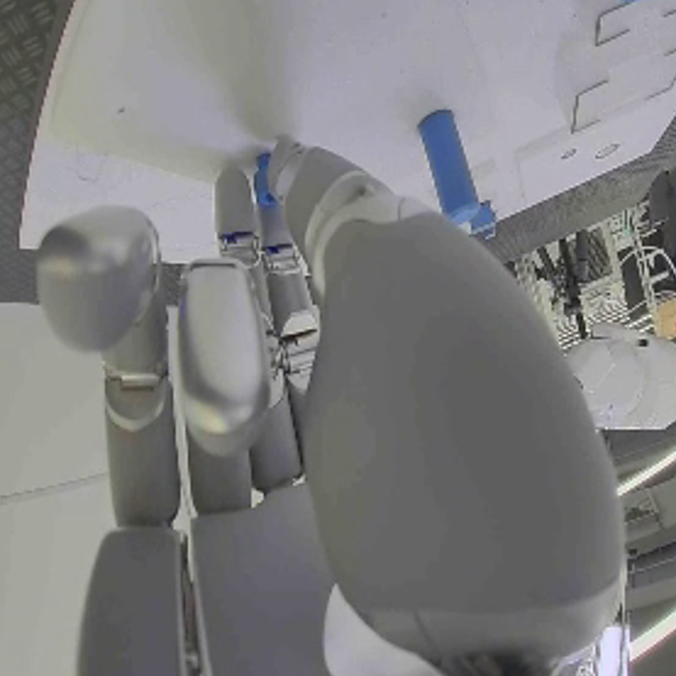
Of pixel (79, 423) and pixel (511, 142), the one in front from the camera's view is pixel (511, 142).
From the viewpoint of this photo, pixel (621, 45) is 3.2 inches away.
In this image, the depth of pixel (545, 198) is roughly 10.8 inches.
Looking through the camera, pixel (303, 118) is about 4.3 inches away.
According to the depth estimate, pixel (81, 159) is 3.9 inches from the camera.
